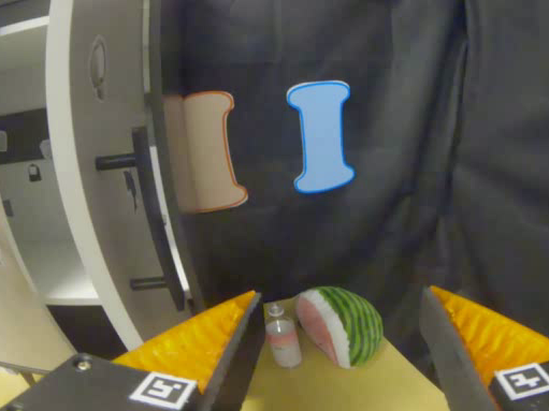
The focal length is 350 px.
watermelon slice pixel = 344,326
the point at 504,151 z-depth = 65.9 centimeters
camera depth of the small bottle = 66.4 centimeters
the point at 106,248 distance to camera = 19.7 centimeters
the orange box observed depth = not in this picture
